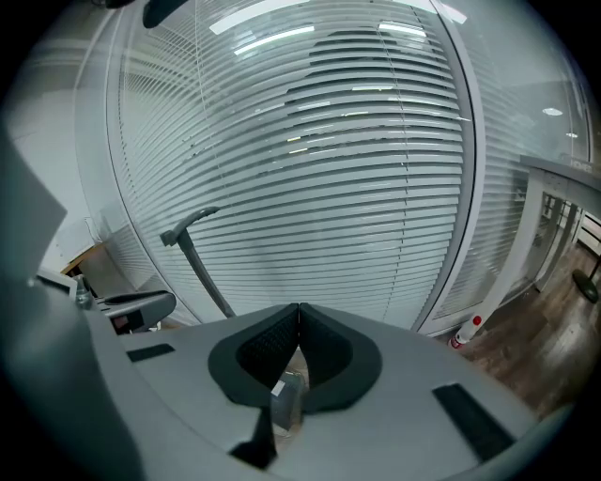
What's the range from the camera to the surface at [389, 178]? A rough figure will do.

The surface at [389, 178] sits about 0.23 meters away.

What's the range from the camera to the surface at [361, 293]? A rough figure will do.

0.37 meters.

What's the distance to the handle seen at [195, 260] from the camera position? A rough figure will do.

Maybe 0.19 meters.

